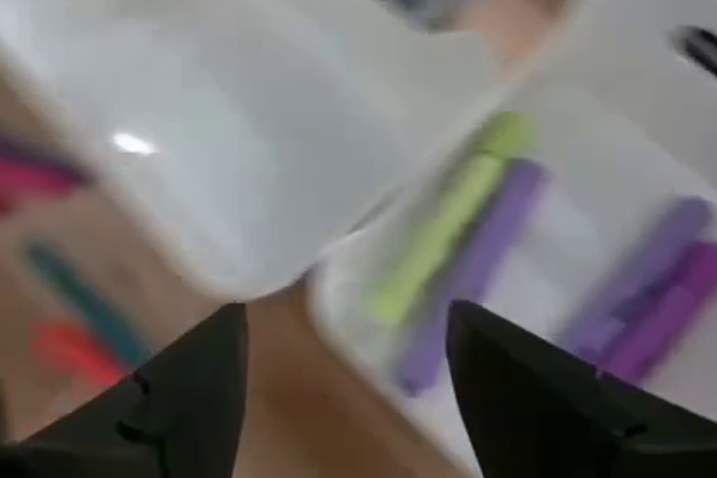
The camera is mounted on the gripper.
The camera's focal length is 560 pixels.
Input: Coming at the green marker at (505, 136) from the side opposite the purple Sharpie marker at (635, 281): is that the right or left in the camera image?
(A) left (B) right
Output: A
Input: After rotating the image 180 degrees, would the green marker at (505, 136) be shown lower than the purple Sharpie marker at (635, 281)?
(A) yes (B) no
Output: A
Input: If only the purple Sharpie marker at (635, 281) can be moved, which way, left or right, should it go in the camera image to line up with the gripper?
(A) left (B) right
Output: A
